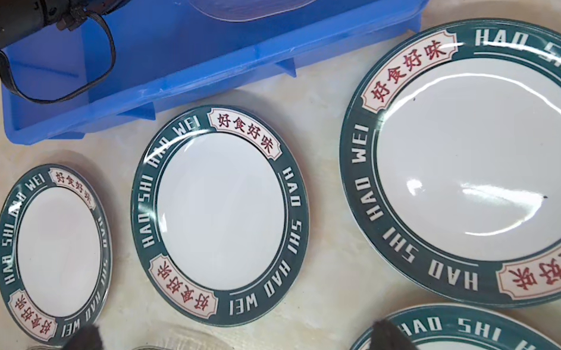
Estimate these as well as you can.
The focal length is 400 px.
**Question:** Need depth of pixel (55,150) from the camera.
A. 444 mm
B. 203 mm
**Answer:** A. 444 mm

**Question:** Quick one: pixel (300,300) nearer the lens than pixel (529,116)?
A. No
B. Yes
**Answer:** A. No

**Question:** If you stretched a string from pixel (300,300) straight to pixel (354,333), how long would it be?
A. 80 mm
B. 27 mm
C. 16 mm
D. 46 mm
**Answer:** D. 46 mm

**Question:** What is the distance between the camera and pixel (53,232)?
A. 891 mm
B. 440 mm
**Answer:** B. 440 mm

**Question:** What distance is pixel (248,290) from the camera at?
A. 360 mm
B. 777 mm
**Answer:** A. 360 mm

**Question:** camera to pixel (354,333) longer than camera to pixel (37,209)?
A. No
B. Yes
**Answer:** A. No

